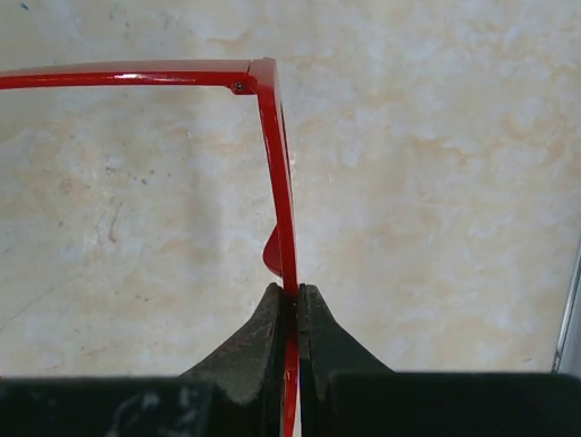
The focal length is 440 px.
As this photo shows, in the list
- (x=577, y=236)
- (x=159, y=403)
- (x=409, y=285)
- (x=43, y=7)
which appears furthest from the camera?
(x=577, y=236)

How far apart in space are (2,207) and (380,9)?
0.258 meters

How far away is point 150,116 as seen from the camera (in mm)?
267

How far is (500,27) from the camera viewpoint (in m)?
0.303

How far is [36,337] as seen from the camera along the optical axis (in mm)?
277

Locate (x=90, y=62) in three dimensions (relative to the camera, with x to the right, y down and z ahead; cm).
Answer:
(-11.2, -8.7, 25.4)

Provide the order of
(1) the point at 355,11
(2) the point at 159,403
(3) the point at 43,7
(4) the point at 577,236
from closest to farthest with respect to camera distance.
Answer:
(2) the point at 159,403
(3) the point at 43,7
(1) the point at 355,11
(4) the point at 577,236

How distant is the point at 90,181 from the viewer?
0.266 meters

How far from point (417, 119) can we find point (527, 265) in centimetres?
15.4

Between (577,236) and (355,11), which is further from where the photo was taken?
(577,236)

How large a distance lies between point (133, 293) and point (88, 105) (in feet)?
0.381

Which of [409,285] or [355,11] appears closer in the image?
[355,11]

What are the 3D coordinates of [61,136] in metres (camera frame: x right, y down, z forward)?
(-0.131, -0.047, 0.259)

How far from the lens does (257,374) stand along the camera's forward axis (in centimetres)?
7.5

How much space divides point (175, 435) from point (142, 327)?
27.9cm

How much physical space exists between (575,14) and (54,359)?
42.9 cm

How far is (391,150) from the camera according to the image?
30.3cm

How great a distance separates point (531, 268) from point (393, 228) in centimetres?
13.0

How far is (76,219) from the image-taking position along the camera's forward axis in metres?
0.269

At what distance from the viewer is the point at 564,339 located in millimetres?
373

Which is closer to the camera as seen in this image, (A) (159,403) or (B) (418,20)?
(A) (159,403)

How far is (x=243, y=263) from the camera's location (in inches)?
11.64

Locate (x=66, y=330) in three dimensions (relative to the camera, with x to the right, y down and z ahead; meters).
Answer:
(-0.140, 0.070, 0.279)
